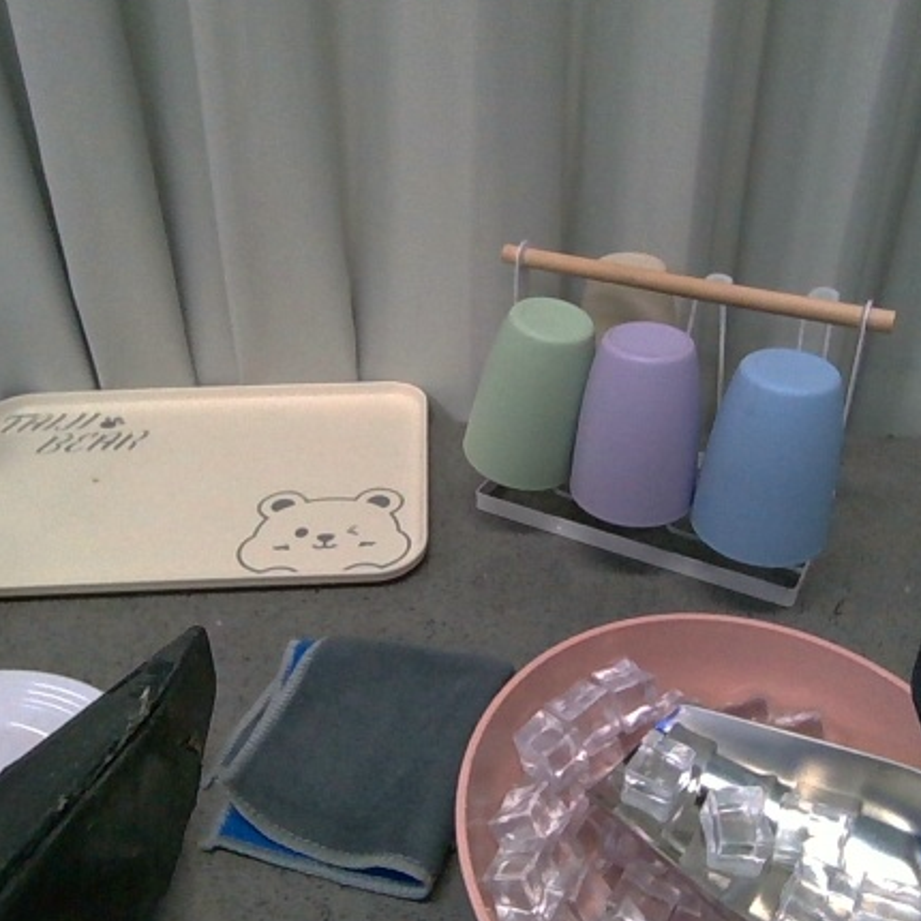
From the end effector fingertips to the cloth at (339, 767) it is 34.8 cm.
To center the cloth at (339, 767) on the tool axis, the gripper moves 7.6 cm left and 26.9 cm down.
